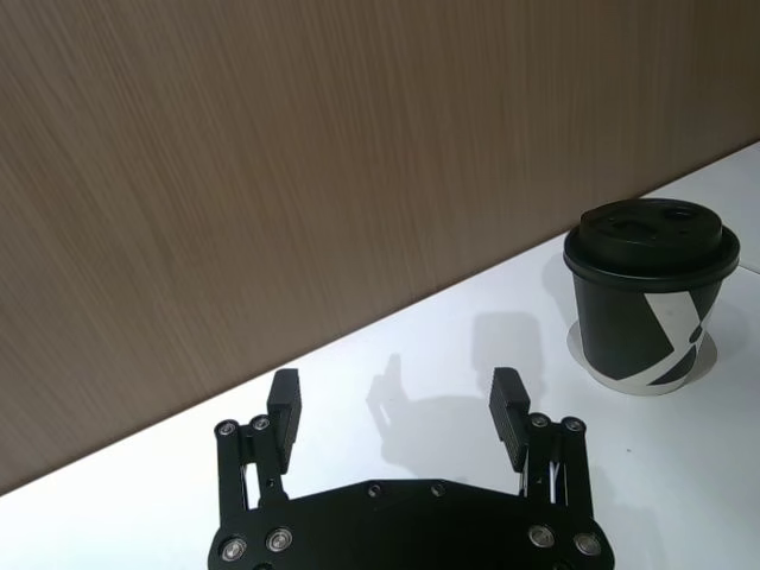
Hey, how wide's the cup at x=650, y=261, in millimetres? 83
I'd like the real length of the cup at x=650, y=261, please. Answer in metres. 0.122
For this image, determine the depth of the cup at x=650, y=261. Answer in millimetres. 242
